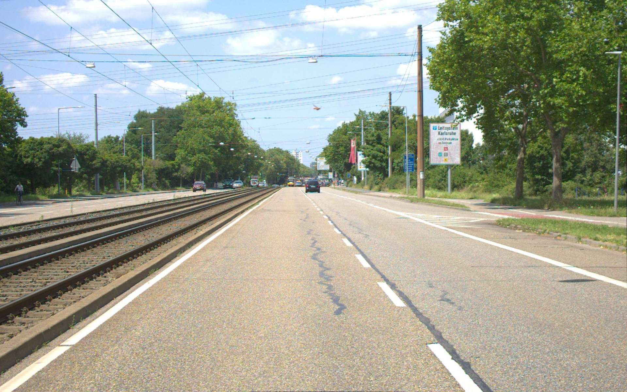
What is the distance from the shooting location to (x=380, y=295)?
14691mm

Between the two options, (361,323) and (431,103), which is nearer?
(361,323)

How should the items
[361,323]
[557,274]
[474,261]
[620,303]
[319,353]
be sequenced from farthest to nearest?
[474,261] > [557,274] > [620,303] > [361,323] > [319,353]

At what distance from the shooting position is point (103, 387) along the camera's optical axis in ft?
26.7

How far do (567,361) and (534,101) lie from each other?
49.5 metres

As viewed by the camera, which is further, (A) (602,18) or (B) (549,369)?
(A) (602,18)

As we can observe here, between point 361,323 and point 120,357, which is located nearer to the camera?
point 120,357

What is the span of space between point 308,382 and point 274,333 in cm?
258

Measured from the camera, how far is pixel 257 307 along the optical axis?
43.1ft

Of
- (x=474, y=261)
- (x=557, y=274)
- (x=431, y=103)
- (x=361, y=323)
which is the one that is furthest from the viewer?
(x=431, y=103)

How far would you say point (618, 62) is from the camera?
5256 cm

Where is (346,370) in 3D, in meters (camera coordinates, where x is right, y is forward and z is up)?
(0.28, 8.97, -1.42)

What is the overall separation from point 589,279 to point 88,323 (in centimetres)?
884

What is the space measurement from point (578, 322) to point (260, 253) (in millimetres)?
10903

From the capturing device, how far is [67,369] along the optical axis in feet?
28.6

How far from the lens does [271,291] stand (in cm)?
1499

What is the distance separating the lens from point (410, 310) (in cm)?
1299

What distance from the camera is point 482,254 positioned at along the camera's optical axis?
23.0 metres

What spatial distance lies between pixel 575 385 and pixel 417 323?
11.4ft

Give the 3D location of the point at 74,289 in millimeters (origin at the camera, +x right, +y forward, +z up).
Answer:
(-3354, 15865, -1368)

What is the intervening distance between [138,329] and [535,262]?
36.2ft

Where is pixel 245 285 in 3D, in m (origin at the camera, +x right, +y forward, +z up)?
(-0.94, 15.90, -1.31)

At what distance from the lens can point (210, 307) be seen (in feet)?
42.9
